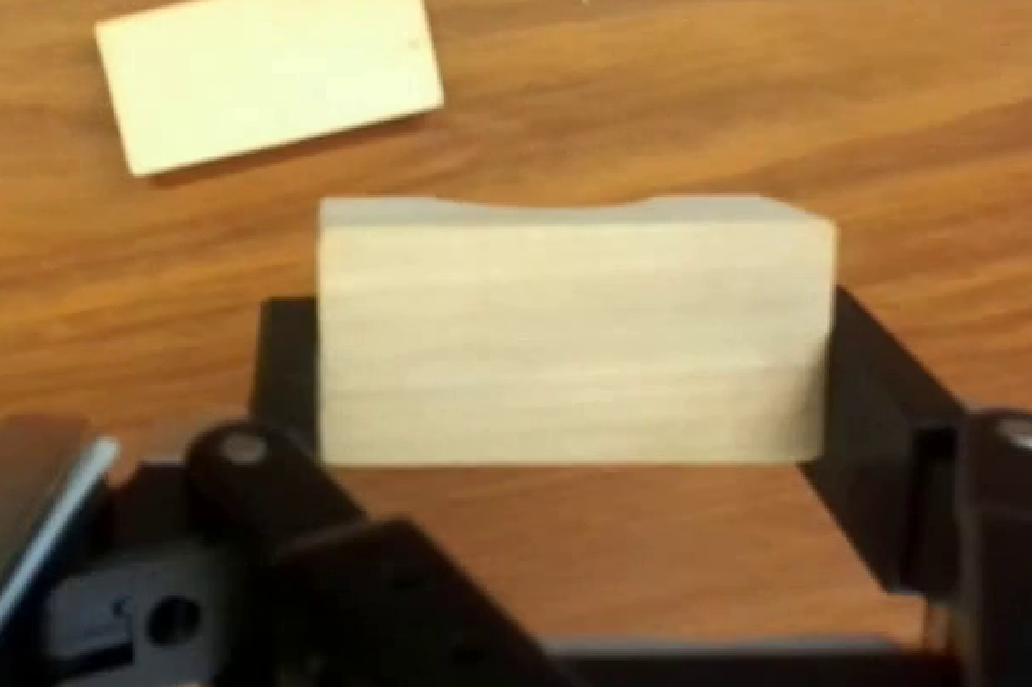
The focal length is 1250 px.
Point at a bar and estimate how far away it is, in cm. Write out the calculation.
Location: (269, 65)
Opposite edges: (112, 101), (430, 28)
Span in the image = sqrt((430 - 112)**2 + (101 - 28)**2) = 326 px
Actual span ~ 6.0 cm
Distance = focal length * actual span / span in the image = 1250 * 6.0 / 326 = 23.0 cm
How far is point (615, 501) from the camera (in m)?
0.26
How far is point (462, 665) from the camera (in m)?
0.09
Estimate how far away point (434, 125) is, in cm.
25.1
